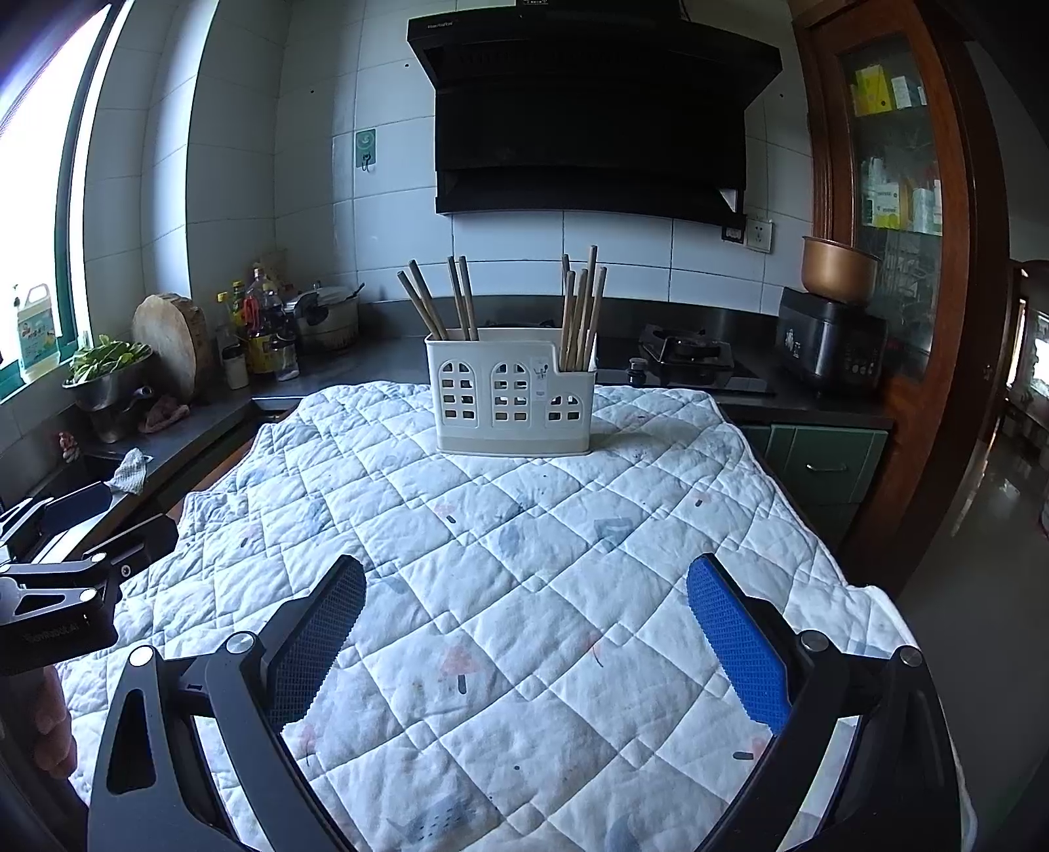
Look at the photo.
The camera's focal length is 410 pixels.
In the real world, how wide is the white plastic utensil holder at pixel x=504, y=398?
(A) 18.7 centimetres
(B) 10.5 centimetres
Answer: A
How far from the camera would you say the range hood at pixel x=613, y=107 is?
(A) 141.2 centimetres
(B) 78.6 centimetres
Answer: B
